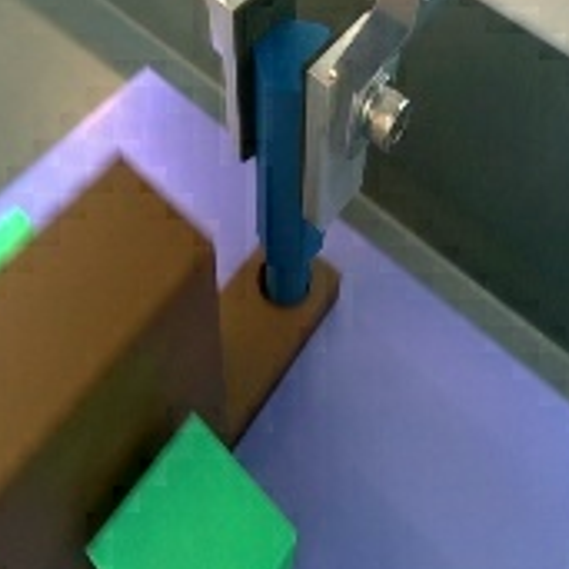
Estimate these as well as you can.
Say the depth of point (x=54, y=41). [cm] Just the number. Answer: 34.5
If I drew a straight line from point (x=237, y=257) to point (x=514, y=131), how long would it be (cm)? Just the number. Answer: 13.2
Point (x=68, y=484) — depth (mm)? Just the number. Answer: 96
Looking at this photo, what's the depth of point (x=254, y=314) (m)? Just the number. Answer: 0.183
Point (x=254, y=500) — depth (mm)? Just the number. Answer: 108
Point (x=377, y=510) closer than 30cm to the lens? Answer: yep
